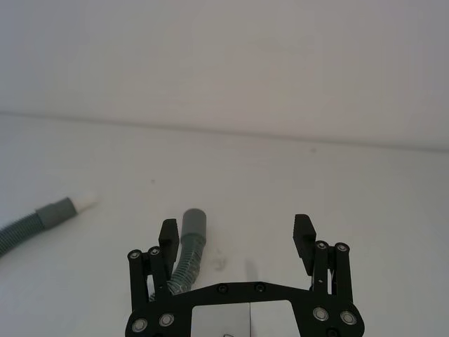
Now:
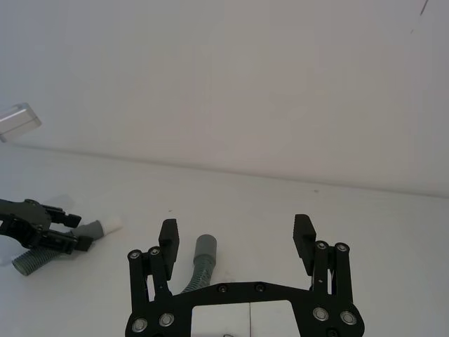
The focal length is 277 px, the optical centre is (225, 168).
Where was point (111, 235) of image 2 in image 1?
[85, 212]
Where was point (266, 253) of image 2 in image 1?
[260, 226]
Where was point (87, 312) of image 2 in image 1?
[60, 308]
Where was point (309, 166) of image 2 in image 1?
[305, 122]
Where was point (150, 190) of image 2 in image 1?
[127, 157]
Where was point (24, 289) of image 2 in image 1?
out of view
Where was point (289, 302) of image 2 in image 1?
on the gripper
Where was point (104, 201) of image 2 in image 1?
[74, 173]
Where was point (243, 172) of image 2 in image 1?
[232, 130]
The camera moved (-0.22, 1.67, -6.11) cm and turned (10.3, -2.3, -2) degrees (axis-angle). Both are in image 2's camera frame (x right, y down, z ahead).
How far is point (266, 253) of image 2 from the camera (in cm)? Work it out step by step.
Match in image 1: (260, 226)
Lens distortion: small
Corrected for the turn = (260, 226) rotated by (-10.3, 2.3, 2) degrees = (271, 283)
Shift in y = 283 - 253 = 30 px
Pixels from centre = 283 - 168 = 115 px
Depth = (focal length × move down - pixels from centre × move ahead) / shift = (277 × 1.67 - 115 × (-6.11)) / 30 = (462.59 - (-702.65)) / 30 = 1165.24 / 30 = 38.8 cm
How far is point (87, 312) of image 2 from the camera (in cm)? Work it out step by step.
Match in image 1: (60, 308)
Lens distortion: small
Corrected for the turn = (60, 308) rotated by (-10.3, 2.3, 2) degrees = (51, 366)
Shift in y = 366 - 312 = 54 px
Pixels from centre = 366 - 168 = 198 px
Depth = (focal length × move down - pixels from centre × move ahead) / shift = (277 × 1.67 - 198 × (-6.11)) / 54 = (462.59 - (-1209.78)) / 54 = 1672.37 / 54 = 31.0 cm
